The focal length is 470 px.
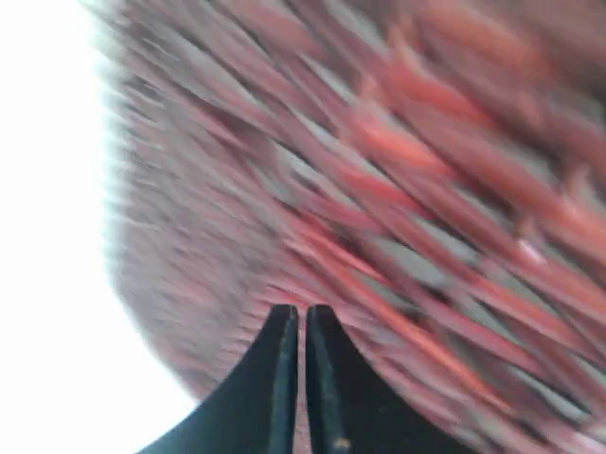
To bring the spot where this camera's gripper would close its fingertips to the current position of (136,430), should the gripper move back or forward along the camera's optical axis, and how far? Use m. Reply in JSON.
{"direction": "forward", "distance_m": 0.152}

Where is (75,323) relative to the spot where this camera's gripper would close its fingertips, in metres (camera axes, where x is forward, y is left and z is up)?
(0.175, 0.143, -0.038)

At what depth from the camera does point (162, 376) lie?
11.54 inches

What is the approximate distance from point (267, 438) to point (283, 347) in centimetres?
2.9

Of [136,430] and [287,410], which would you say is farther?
[136,430]

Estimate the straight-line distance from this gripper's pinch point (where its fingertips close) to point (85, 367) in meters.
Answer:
0.218

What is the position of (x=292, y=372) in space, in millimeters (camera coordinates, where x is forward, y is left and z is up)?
(90, 2, -31)

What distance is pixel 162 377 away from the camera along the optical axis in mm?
293

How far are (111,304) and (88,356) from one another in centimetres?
3.5

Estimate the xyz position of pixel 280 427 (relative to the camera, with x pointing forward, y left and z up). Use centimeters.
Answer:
(6.7, 0.3, -3.1)

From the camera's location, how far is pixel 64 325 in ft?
0.957

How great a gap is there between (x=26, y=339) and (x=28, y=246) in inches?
2.50

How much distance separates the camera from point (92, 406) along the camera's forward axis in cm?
27.2

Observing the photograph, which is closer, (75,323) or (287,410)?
(287,410)

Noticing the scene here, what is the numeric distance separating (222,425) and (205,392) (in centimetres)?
21.4

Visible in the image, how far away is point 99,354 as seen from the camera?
0.289 metres

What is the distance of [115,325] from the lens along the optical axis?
302 millimetres

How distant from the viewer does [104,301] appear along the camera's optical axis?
308 mm

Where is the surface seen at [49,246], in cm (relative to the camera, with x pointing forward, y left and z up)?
(31.6, 16.9, -2.5)

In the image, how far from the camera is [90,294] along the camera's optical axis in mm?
307

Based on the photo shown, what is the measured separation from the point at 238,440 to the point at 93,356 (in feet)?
0.855

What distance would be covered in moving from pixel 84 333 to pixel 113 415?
0.053 metres

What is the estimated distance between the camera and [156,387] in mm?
289

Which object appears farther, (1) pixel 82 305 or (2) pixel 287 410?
(1) pixel 82 305
